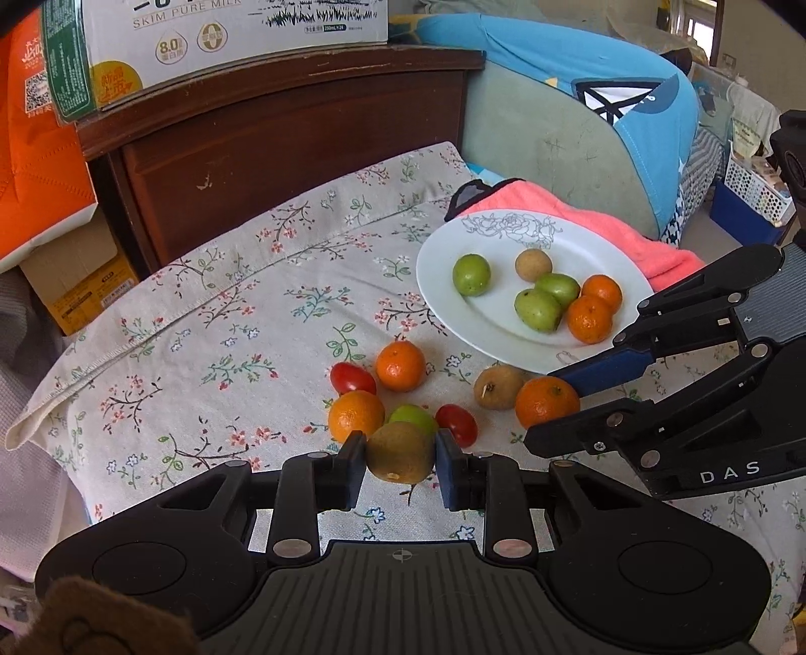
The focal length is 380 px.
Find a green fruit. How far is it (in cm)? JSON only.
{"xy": [471, 269], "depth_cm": 26.3}
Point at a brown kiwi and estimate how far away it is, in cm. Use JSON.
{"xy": [496, 387], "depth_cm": 20.5}
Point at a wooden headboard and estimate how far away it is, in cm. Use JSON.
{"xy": [202, 153], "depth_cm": 25.7}
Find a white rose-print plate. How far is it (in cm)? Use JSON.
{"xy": [485, 321], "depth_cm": 25.6}
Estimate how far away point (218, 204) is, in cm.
29.9
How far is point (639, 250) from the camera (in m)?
0.318
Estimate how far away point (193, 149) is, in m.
0.249
